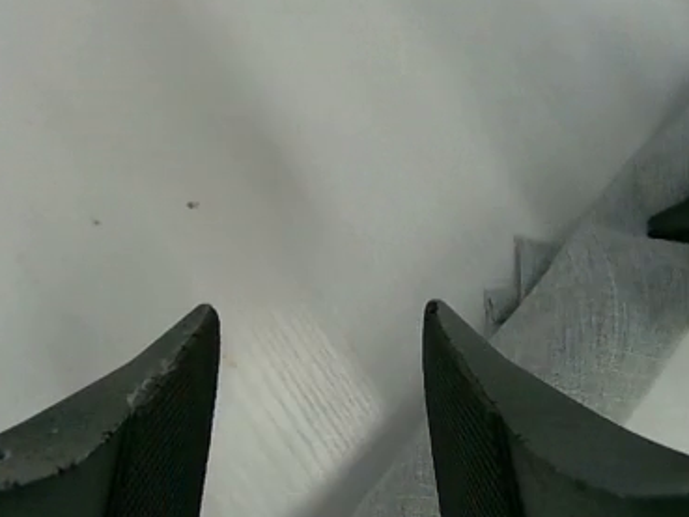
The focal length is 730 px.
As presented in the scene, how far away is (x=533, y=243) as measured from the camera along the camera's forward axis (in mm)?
265

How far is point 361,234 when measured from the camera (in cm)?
24.1

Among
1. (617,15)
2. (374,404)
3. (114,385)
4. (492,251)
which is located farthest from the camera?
(617,15)

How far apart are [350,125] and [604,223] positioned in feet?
0.330

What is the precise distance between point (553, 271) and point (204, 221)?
12.0 cm

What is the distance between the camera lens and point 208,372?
0.137 meters

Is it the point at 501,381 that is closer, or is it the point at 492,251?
the point at 501,381

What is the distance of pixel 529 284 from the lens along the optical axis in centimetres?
26.1

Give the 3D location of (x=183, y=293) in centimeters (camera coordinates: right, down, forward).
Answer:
(-4.8, 1.1, 21.9)

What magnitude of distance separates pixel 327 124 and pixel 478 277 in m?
0.074

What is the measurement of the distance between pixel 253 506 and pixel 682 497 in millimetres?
192

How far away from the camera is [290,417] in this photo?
226 millimetres

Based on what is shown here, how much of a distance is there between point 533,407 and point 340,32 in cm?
18.3

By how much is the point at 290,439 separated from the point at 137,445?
143mm

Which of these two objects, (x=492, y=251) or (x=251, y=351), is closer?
(x=251, y=351)

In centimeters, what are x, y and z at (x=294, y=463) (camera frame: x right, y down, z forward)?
(-1.5, 6.2, 22.5)

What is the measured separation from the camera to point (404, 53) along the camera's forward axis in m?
0.255

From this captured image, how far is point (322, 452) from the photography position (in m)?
0.228

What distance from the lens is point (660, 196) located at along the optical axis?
271 millimetres

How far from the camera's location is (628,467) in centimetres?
7.2

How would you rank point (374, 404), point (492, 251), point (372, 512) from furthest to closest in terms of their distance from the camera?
1. point (492, 251)
2. point (374, 404)
3. point (372, 512)

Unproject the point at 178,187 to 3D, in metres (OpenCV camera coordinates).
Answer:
(-0.051, -0.022, 0.221)

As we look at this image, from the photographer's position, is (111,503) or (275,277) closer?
(111,503)
